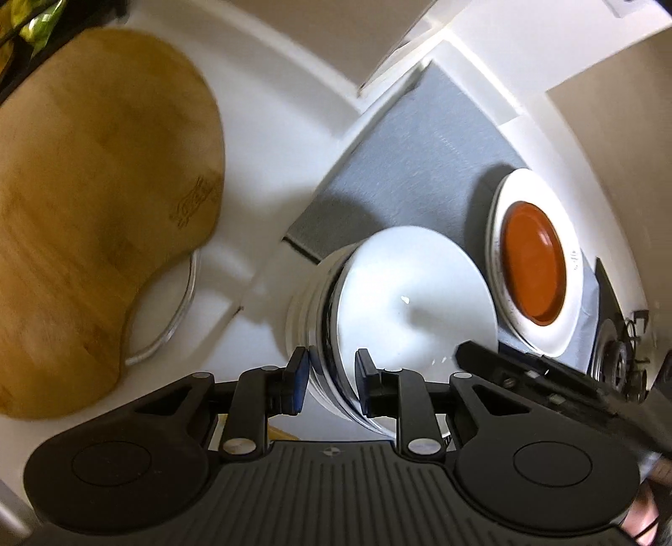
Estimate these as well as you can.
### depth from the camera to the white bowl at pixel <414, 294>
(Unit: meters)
0.17 m.

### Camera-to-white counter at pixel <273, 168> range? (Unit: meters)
0.23 m.

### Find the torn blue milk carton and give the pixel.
Not visible.

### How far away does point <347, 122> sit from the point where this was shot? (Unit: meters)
0.23 m.

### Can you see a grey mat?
Yep.

